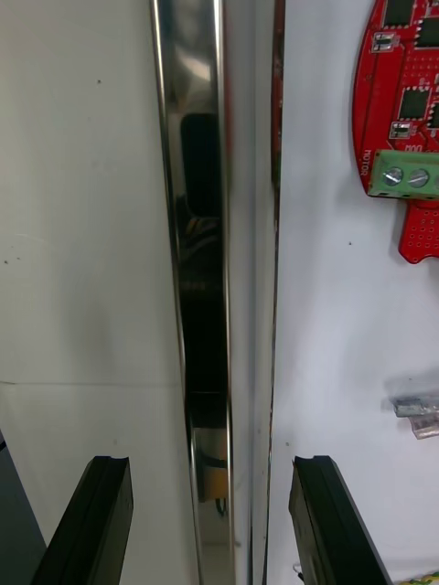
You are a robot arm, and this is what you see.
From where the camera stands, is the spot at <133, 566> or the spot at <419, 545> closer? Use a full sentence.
Of the spot at <419, 545> and the spot at <133, 566>, the one nearer the lens is the spot at <419, 545>.

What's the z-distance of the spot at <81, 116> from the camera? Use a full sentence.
From where the picture was taken, the spot at <81, 116> is about 9.3 centimetres away.

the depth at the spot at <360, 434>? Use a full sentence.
The distance between the lens and the spot at <360, 434> is 12.2 centimetres.

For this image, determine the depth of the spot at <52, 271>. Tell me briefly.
The spot at <52, 271> sits 11.2 centimetres from the camera.

